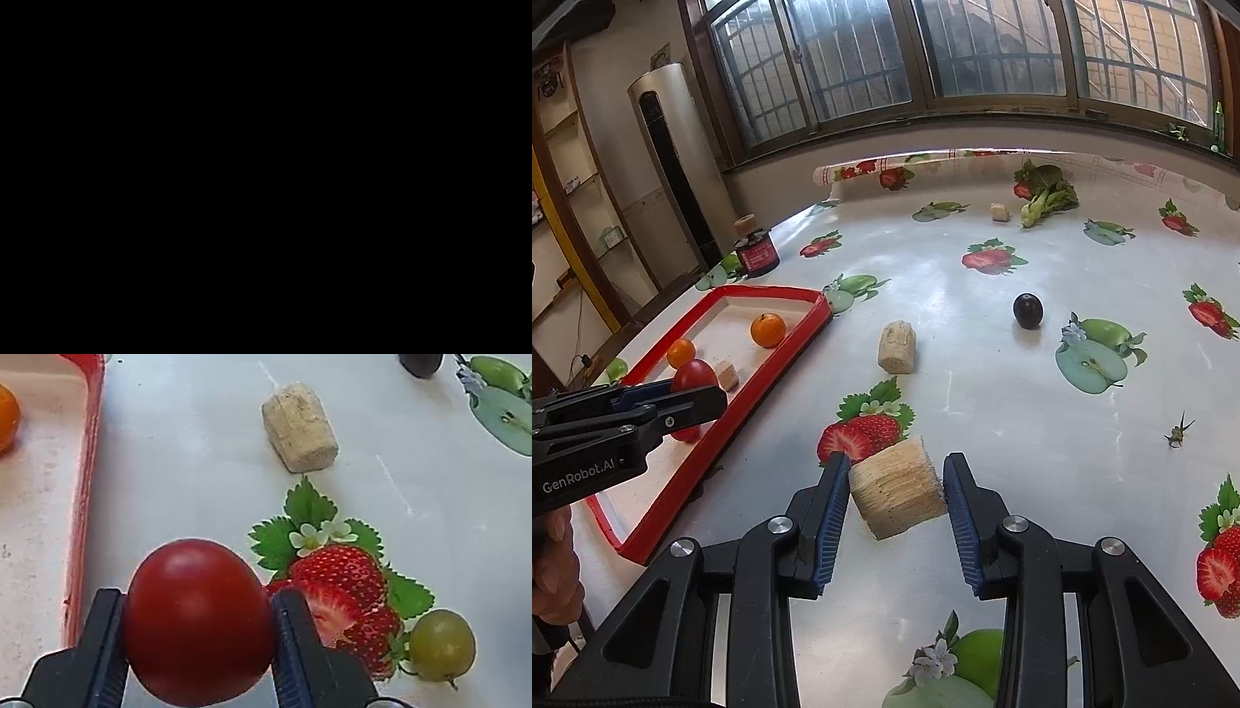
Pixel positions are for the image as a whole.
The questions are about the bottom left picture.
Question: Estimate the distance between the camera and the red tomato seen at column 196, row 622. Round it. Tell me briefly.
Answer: 10 cm.

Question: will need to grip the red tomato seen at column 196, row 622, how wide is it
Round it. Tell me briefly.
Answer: 3 cm wide.

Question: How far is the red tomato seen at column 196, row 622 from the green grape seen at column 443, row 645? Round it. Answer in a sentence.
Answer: They're about 13 cm apart.

